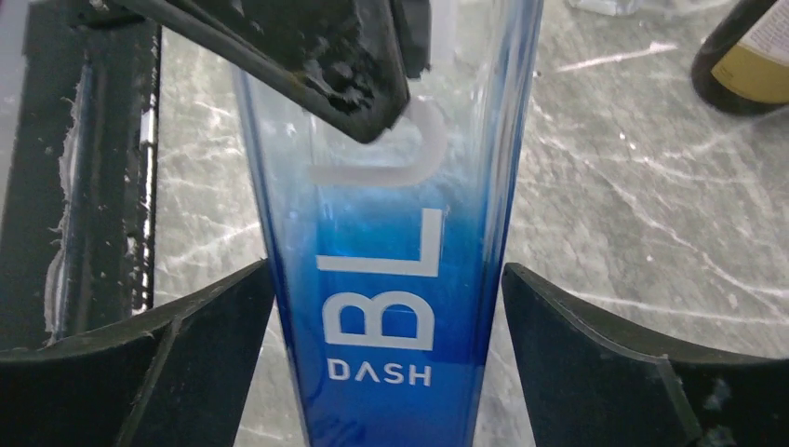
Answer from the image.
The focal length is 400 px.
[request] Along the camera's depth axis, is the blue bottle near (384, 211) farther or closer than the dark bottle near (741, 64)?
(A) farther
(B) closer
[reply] (B) closer
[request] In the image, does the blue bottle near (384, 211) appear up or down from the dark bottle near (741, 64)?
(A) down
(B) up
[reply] (A) down
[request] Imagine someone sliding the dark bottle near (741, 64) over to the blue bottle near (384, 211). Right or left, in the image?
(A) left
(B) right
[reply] (A) left
